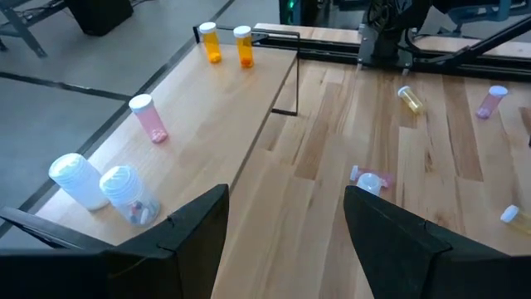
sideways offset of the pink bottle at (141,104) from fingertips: 0.155 m left
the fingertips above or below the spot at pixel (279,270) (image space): above
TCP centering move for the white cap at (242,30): 0.049 m left, 0.090 m up
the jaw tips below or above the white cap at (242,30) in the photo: below
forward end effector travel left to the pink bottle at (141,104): 0.210 m
